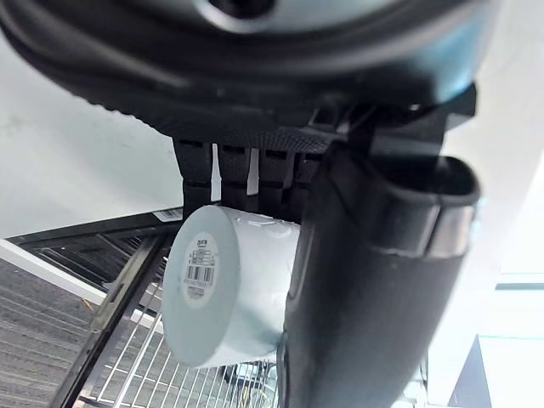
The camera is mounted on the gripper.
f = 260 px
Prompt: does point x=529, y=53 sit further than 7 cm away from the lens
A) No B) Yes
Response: B

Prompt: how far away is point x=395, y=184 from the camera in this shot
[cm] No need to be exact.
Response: 4 cm

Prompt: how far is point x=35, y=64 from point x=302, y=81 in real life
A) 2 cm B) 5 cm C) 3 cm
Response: B

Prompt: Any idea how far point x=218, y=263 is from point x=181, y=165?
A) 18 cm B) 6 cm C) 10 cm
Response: B

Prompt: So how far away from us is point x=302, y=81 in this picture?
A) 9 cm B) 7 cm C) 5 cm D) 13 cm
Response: C

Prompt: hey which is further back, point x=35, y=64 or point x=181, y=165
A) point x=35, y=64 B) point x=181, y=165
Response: B

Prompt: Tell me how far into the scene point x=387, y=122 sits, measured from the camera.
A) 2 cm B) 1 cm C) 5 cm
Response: C

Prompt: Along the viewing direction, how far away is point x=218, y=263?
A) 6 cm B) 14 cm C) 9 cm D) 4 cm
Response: C

